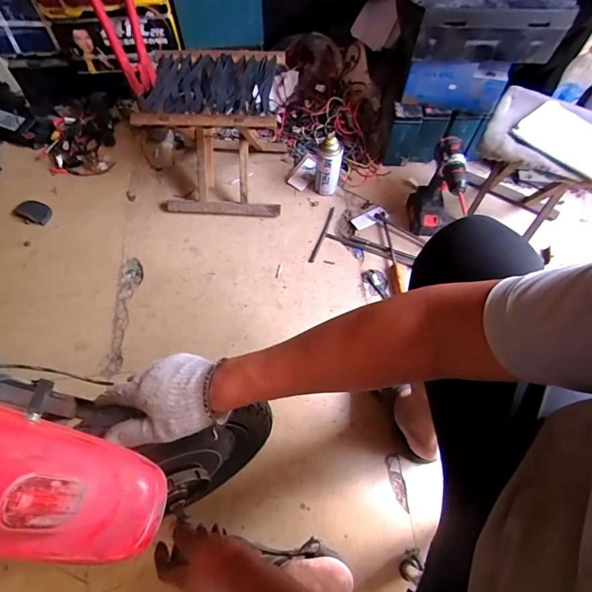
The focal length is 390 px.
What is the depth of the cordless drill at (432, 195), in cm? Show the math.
Edge pixels: (439, 140), (439, 229)
Real span ≈ 21.5 cm
Span in pixels = 229 − 140 = 89 px
Depth = focal length × real span ÷ span in pixels = 390 × 21.5 ÷ 89 = 94.2 cm
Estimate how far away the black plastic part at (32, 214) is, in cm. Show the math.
Edge pixels: (12, 213), (52, 213)
Real span ≈ 10.9 cm
Span in pixels = 52 − 12 = 40 px
Depth = focal length × real span ÷ span in pixels = 390 × 10.9 ÷ 40 = 106.3 cm
